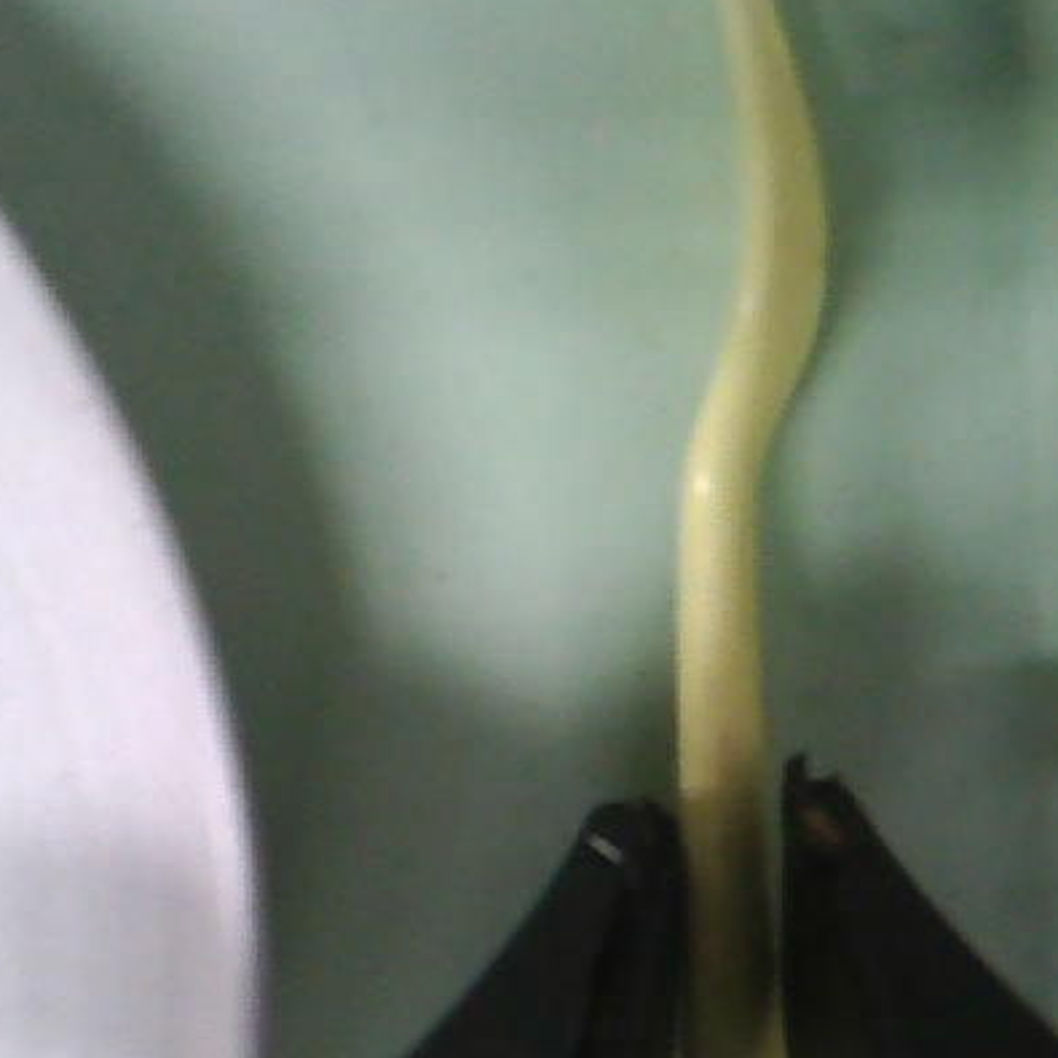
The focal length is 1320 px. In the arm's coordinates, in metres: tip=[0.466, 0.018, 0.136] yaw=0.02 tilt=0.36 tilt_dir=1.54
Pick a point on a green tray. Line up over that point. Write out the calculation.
Green tray: at (368, 194)
Where the gripper would land: (735, 899)
Offset right in the image ≈ -0.033 m
Offset up in the image ≈ 0.066 m
Image right, in the arm's axes = (cos(yaw), sin(yaw)) = (cos(0.02), sin(0.02)) = (1.000, 0.020)
Image up, in the arm's axes = (-sin(yaw), cos(yaw)) = (-0.020, 1.000)
Move = offset right × image right + offset up × image up = -0.033 × (1.000, 0.020) + 0.066 × (-0.020, 1.000) = (-0.034, 0.065) m
Goal = tip + move = (0.466, 0.018) + (-0.034, 0.065) = (0.432, 0.083) m
Length of the move = √((-0.034)² + 0.065²) = 0.073 m
Lined up before the move (within 0.02 m)? 0.073 ≥ 0.02, so no
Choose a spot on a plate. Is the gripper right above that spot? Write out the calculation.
Plate: at (52, 887)
Where the gripper would land: (735, 899)
Offset right in the image ≈ -0.061 m
Offset up in the image ≈ 0.002 m
Image right, in the arm's axes = (cos(yaw), sin(yaw)) = (cos(0.02), sin(0.02)) = (1.000, 0.020)
Image up, in the arm's axes = (-sin(yaw), cos(yaw)) = (-0.020, 1.000)
Move = offset right × image right + offset up × image up = -0.061 × (1.000, 0.020) + 0.002 × (-0.020, 1.000) = (-0.061, 0.001) m
Goal = tip + move = (0.466, 0.018) + (-0.061, 0.001) = (0.405, 0.019) m
Length of the move = √((-0.061)² + 0.001²) = 0.061 m
Lined up (within 0.02 m)? 0.061 ≥ 0.02, so no
